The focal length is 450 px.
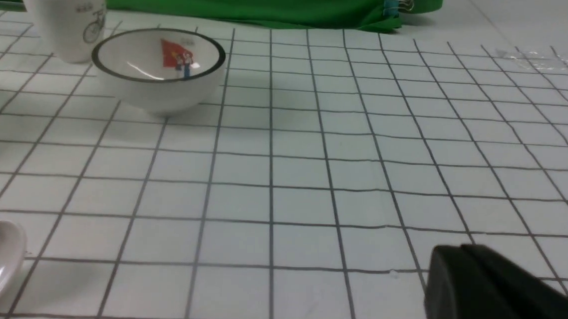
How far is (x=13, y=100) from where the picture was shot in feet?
1.403

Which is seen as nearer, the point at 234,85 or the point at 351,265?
the point at 351,265

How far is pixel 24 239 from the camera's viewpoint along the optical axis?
0.266 metres

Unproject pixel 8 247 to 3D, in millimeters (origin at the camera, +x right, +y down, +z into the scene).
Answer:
(-158, 51, 265)

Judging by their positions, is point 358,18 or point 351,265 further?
point 358,18

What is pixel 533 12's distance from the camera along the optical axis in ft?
2.533

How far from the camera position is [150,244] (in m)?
0.303

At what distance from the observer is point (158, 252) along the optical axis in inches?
11.72

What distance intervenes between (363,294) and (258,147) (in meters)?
0.167

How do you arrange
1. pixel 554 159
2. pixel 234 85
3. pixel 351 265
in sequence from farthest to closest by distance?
pixel 234 85 > pixel 554 159 > pixel 351 265

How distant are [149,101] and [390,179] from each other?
212mm

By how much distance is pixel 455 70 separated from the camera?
56.0 centimetres

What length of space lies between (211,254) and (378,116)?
0.240 m

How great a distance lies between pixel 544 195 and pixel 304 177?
201 millimetres

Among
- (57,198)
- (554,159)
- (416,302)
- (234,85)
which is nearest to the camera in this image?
(416,302)

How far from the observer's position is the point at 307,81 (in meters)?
0.504

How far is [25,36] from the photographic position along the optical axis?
0.536 metres

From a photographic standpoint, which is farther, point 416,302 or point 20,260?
point 416,302

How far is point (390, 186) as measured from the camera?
370 mm

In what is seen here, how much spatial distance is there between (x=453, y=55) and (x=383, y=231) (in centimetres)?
36.3

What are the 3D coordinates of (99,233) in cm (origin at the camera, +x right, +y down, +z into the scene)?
(-12.3, 4.9, 30.7)

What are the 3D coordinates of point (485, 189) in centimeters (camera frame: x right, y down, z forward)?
(16.8, 2.5, 37.5)

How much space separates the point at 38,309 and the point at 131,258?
0.186 feet
